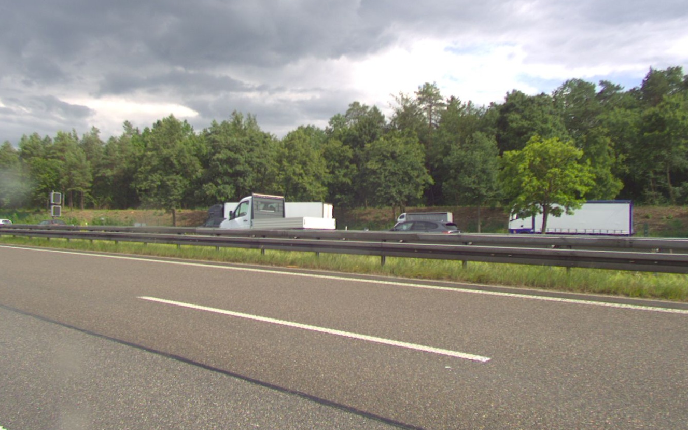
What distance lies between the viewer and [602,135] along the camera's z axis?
60.1 metres

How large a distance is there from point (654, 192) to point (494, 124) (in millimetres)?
21389

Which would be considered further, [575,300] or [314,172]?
[314,172]

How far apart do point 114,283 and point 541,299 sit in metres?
8.23

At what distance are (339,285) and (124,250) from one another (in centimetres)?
1096

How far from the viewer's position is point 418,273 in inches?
436

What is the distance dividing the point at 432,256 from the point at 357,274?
1.76m

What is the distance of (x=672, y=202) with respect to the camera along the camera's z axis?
2488 inches

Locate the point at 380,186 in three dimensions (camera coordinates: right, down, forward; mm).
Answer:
(4139, -3185, 61092)

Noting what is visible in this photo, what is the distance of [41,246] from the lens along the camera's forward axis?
858 inches

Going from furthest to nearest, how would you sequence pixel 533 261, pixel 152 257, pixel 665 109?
pixel 665 109, pixel 152 257, pixel 533 261

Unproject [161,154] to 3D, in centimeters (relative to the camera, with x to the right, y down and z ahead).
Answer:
(-2582, -826, 7076)

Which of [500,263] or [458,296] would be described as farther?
[500,263]

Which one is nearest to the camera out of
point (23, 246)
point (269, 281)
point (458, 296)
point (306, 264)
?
point (458, 296)

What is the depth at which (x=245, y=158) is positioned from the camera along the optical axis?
68.7m

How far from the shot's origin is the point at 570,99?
3072 inches

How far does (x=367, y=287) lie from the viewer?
9.95 meters

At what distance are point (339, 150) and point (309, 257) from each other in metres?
57.9

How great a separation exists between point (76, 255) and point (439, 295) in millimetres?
14236

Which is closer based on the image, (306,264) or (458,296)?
(458,296)

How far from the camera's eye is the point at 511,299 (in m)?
8.72

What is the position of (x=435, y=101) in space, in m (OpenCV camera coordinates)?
(14.02, -17.07, 81.57)

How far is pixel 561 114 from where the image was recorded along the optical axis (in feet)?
242
